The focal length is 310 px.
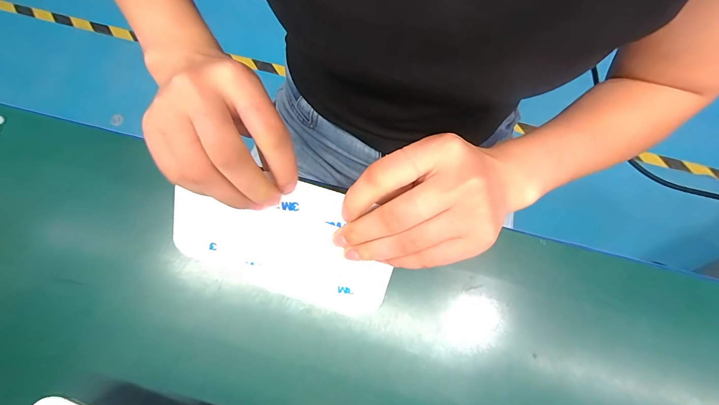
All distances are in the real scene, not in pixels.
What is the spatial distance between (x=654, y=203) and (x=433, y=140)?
149.8 centimetres

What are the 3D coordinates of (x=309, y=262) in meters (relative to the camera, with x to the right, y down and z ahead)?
(-0.036, 0.043, 0.223)

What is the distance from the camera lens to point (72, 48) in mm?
1113

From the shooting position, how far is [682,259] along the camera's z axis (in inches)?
40.95

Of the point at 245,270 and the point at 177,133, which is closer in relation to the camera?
the point at 177,133

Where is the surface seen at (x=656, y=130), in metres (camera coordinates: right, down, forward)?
(0.246, -0.059, 0.258)

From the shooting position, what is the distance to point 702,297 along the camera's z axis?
338 millimetres

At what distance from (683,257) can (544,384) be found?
1029 mm

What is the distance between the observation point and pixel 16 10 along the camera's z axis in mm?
1180

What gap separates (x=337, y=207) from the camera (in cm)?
20.3

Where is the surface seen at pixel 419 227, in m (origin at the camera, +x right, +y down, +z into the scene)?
(0.034, 0.014, 0.176)

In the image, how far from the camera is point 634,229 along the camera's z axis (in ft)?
3.919

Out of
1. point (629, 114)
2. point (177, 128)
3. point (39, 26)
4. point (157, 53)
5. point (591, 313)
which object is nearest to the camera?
point (177, 128)

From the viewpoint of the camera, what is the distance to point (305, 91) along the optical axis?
0.347 meters

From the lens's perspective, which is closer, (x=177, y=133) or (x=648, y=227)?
(x=177, y=133)

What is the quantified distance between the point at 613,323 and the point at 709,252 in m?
0.994

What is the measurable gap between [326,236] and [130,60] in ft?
4.592

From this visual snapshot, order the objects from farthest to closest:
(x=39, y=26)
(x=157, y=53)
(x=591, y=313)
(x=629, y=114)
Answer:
(x=39, y=26) → (x=591, y=313) → (x=629, y=114) → (x=157, y=53)

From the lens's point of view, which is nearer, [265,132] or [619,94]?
[265,132]

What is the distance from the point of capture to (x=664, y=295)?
37.2 cm

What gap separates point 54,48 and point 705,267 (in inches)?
90.47

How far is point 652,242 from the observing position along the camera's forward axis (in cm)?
113.5

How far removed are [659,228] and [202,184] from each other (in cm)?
153.9
